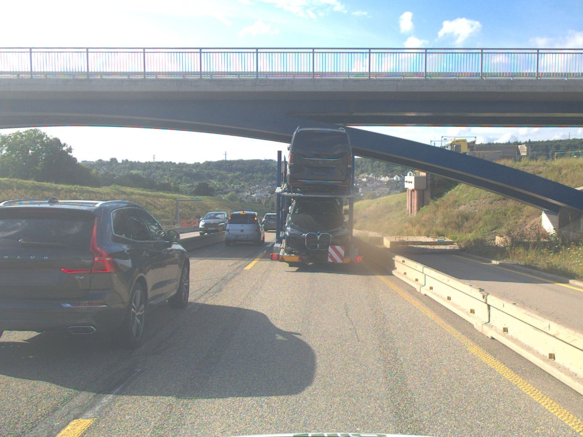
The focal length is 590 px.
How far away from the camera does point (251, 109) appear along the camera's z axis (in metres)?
28.5

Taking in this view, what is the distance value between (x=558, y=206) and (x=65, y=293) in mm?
33137

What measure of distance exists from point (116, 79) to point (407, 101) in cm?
1432

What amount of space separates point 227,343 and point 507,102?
24.9 meters

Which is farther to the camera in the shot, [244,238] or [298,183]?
[244,238]

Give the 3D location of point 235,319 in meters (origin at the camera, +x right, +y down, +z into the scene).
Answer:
(-0.81, 1.40, 8.63)

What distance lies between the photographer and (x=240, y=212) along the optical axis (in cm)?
2745

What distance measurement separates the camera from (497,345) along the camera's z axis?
7008 mm

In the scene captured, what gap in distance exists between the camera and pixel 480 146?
6292cm

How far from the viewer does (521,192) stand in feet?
109

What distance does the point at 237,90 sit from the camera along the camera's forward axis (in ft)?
84.8

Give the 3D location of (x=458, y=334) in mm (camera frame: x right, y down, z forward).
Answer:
(2188, 1447, 7659)

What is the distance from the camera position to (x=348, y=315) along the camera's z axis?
29.7ft

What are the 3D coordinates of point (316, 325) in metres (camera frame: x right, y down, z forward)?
(0.35, 1.41, 8.16)

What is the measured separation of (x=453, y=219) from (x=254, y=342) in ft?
126

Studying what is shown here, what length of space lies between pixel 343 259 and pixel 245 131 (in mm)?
19480

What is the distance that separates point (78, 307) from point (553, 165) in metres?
45.2

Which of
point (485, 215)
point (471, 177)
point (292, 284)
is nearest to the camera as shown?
point (292, 284)

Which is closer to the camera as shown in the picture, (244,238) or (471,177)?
(244,238)

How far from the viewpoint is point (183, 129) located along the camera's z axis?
33749mm

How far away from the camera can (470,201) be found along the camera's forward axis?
4582 centimetres

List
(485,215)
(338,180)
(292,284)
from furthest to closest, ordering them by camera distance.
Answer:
(485,215) → (338,180) → (292,284)

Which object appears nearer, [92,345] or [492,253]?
[92,345]
